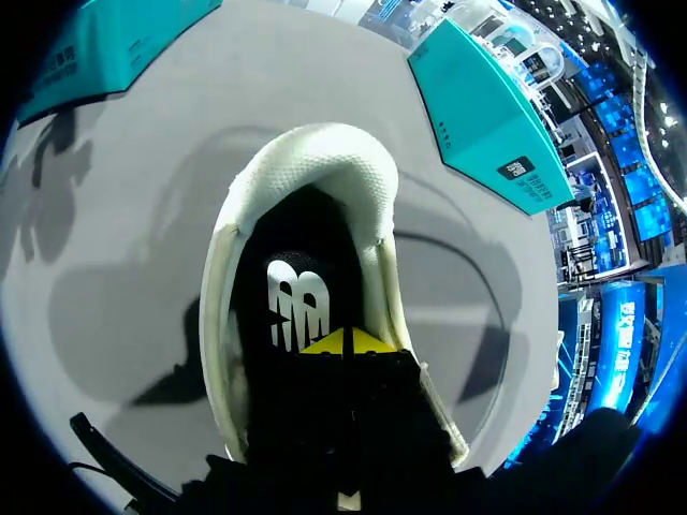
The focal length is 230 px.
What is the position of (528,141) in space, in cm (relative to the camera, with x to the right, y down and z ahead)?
(22.9, -13.6, 19.7)

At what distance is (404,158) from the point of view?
0.795 feet

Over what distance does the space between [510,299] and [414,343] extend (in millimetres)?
227

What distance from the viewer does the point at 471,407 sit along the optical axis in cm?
21.2

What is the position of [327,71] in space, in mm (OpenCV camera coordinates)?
(-26, -227, 228)

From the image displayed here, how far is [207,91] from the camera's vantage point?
153 mm

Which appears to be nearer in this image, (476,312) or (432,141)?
(476,312)

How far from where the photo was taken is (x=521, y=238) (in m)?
0.367

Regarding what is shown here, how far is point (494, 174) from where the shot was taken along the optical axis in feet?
0.940

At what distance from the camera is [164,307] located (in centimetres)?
11.1

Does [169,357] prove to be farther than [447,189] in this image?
No

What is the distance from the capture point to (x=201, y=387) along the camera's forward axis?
0.355 feet

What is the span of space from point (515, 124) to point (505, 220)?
8.12 inches

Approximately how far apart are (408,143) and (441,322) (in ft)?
0.697

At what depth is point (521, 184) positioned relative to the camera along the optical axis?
29.9cm

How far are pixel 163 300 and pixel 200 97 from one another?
0.186m

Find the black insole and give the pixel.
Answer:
[269, 241]
